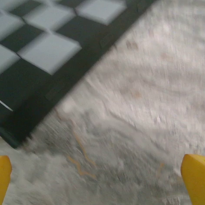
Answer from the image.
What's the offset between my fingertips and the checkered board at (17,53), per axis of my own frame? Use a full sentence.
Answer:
In the tool frame, the checkered board at (17,53) is offset from the fingertips by 7.0 centimeters to the left, 4.4 centimeters up and 8.7 centimeters forward.
